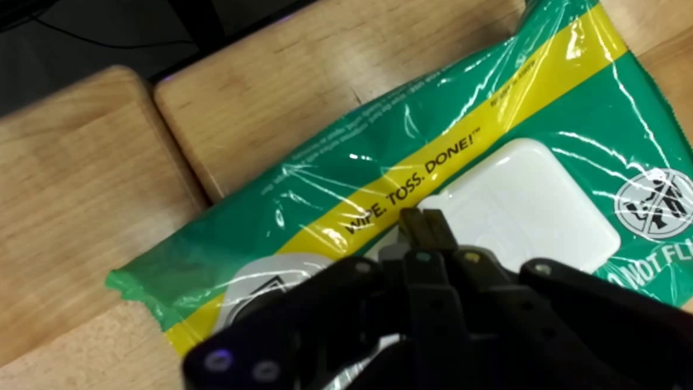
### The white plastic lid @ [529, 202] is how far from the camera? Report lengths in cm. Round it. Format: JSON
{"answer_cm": 17}

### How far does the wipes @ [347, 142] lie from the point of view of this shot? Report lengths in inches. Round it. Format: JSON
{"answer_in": 7}

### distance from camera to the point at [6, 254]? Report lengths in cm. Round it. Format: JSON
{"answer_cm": 19}

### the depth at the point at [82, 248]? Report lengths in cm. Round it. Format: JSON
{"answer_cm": 19}

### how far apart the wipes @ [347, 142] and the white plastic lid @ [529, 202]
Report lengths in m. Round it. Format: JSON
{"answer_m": 0.08}

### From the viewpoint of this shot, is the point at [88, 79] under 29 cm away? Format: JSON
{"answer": true}

